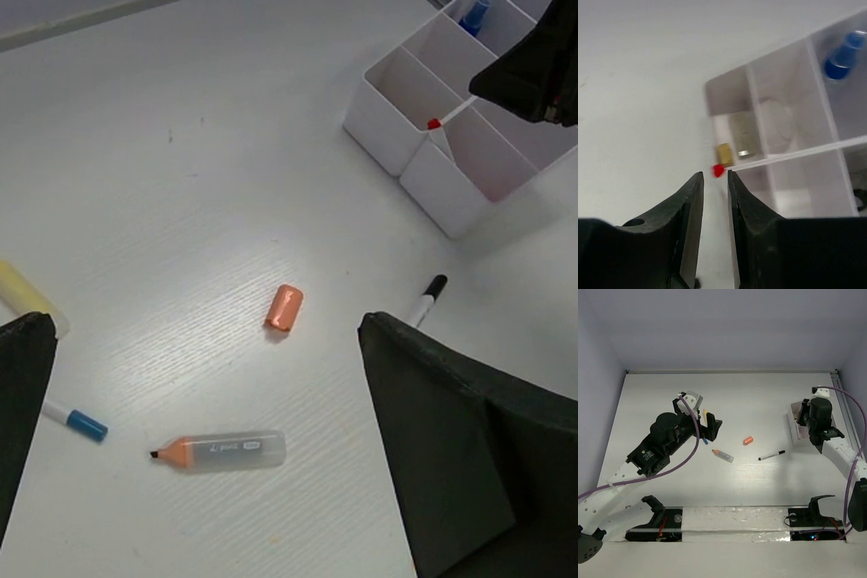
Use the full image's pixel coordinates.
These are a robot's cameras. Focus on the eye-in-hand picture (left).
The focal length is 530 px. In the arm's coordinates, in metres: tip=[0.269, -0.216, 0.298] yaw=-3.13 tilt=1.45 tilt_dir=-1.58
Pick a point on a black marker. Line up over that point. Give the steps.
Black marker: at (427, 295)
Where the gripper would land: (167, 487)
Offset right in the picture ≈ 0.234 m
Offset up in the picture ≈ 0.170 m
Picture right, in the arm's axes = (cos(yaw), sin(yaw)) = (cos(-3.13), sin(-3.13)) = (-1.000, -0.012)
Picture up, in the arm's axes = (-sin(yaw), cos(yaw)) = (0.012, -1.000)
Move = offset right × picture right + offset up × picture up = 0.234 × (-1.000, -0.012) + 0.170 × (0.012, -1.000) = (-0.232, -0.173) m
New position = tip + move = (0.269, -0.216) + (-0.232, -0.173) = (0.037, -0.389) m
Length of the move = √((-0.232)² + (-0.173)²) = 0.289 m
Lined up before moving (within 0.02 m)? 0.289 ≥ 0.02, so no
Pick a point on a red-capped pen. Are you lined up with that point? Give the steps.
Red-capped pen: at (437, 121)
Where the gripper would land: (167, 487)
Offset right in the picture ≈ 0.232 m
Offset up in the picture ≈ 0.308 m
Picture right, in the arm's axes = (cos(yaw), sin(yaw)) = (cos(-3.13), sin(-3.13)) = (-1.000, -0.012)
Picture up, in the arm's axes = (-sin(yaw), cos(yaw)) = (0.012, -1.000)
Move = offset right × picture right + offset up × picture up = 0.232 × (-1.000, -0.012) + 0.308 × (0.012, -1.000) = (-0.228, -0.311) m
New position = tip + move = (0.269, -0.216) + (-0.228, -0.311) = (0.041, -0.527) m
Length of the move = √((-0.228)² + (-0.311)²) = 0.386 m
Lined up (within 0.02 m)? 0.386 ≥ 0.02, so no
